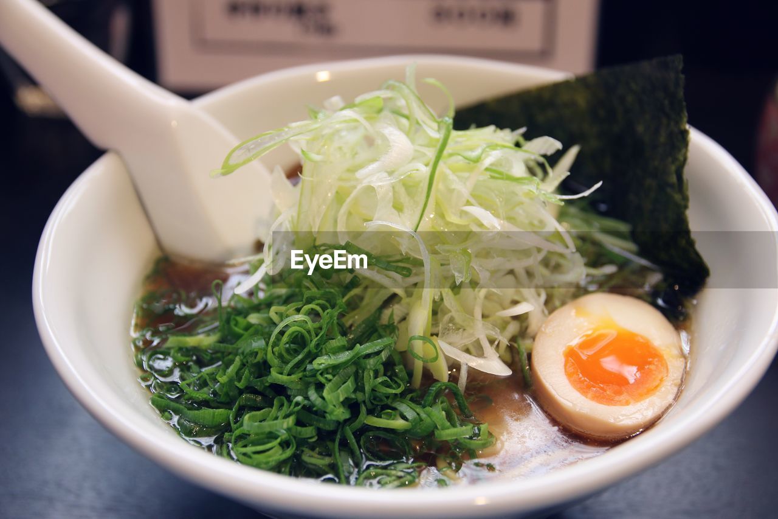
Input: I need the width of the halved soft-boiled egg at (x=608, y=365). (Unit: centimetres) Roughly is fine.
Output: 4 cm
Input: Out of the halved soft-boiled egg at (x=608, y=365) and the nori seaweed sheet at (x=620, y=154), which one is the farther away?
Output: the nori seaweed sheet
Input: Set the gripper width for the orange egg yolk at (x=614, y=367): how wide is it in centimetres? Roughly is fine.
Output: 3 cm
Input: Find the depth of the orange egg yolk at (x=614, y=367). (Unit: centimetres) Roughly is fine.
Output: 29 cm
